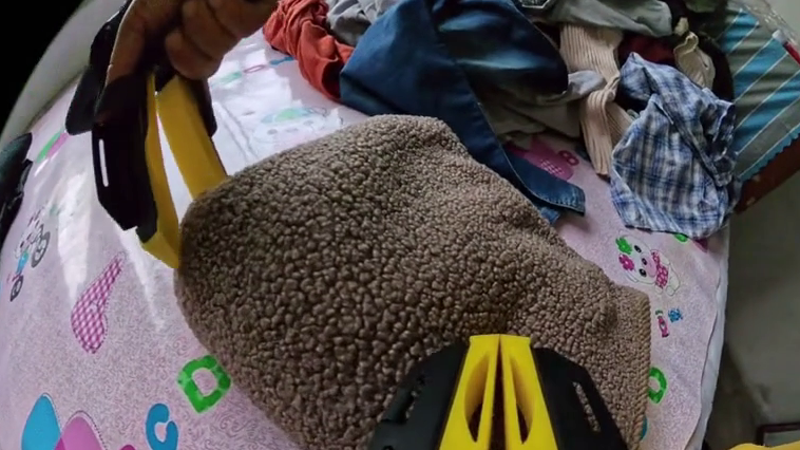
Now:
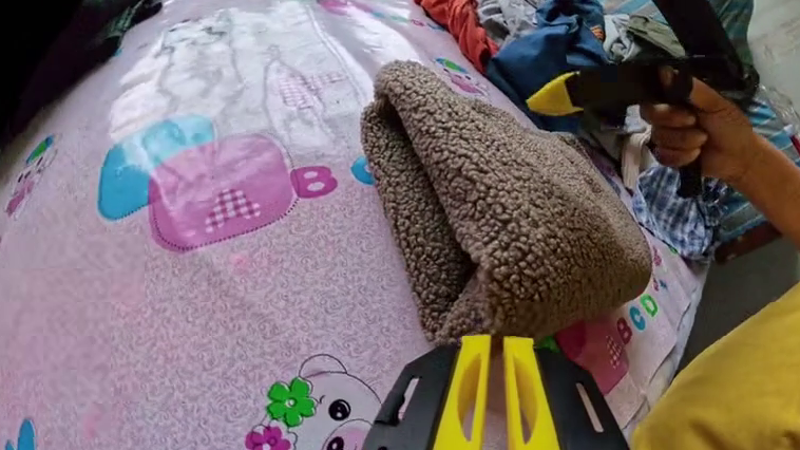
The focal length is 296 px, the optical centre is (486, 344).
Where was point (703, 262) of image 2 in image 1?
[722, 230]
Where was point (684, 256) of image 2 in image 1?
[698, 238]
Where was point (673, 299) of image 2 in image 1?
[692, 328]
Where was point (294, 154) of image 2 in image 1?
[106, 437]
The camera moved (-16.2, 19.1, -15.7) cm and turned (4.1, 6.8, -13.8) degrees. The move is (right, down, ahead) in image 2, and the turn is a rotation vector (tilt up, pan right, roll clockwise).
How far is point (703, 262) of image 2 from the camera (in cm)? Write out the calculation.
Same point in image 1: (722, 230)
Lens distortion: too large to triangulate
Depth ≈ 95.9 cm
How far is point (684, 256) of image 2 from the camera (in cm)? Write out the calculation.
Same point in image 1: (698, 238)
Lens distortion: too large to triangulate
Depth ≈ 79.7 cm
